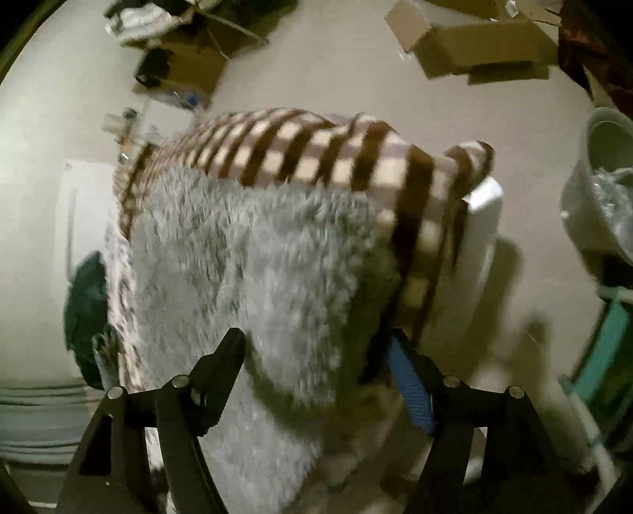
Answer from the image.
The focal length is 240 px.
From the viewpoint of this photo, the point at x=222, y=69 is 116.2 cm away.
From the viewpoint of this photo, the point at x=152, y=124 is 103.4 cm away.
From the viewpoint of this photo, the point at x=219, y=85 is 117.8 cm away.
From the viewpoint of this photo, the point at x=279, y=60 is 81.4 cm away.
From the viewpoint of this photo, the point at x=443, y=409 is 5.3 cm away.
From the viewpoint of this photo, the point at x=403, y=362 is 8.3 cm away.
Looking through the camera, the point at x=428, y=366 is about 7.4 cm away.
